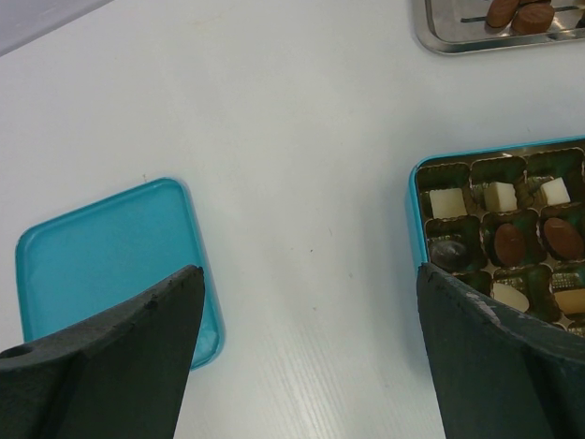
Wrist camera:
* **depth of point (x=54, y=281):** 16.2in
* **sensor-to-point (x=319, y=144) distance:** 15.5in
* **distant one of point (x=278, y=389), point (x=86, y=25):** point (x=86, y=25)
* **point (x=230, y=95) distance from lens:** 16.9in
